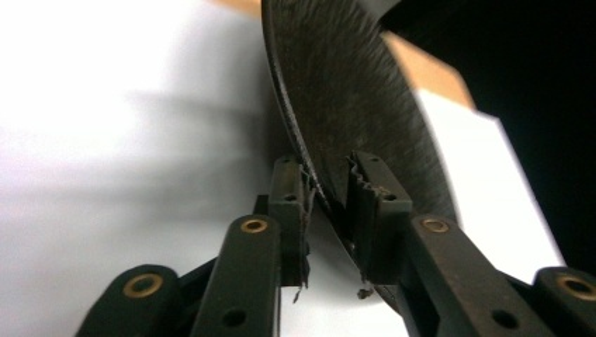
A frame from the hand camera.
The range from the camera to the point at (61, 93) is 106 millimeters.
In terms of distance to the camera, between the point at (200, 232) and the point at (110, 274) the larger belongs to the point at (200, 232).
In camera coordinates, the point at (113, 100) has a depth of 117 millimeters.
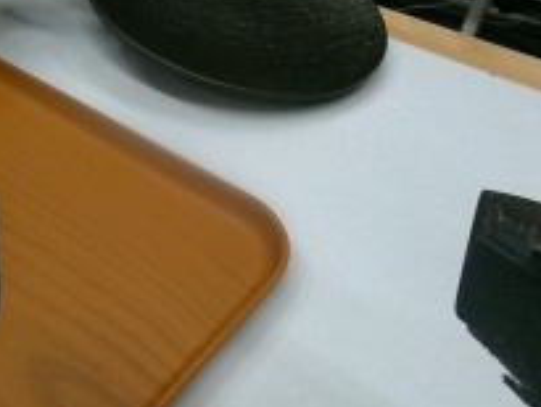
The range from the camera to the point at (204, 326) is 224 millimeters.
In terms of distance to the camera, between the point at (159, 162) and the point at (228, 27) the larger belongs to the point at (228, 27).
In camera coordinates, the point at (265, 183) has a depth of 297 millimeters.
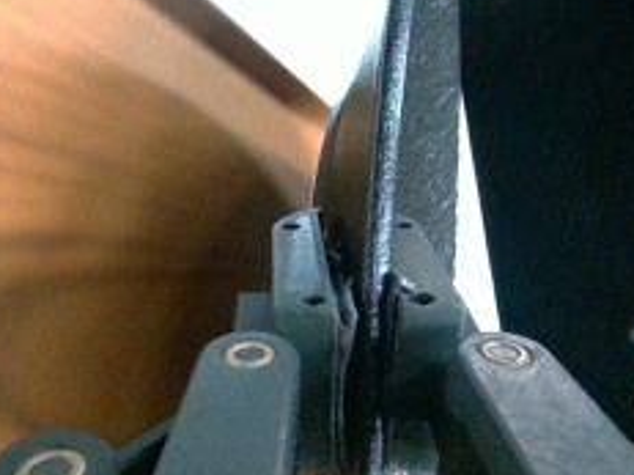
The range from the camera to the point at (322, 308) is 84 millimeters.
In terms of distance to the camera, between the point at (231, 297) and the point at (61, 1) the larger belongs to the point at (231, 297).
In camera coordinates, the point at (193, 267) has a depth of 183 millimeters.
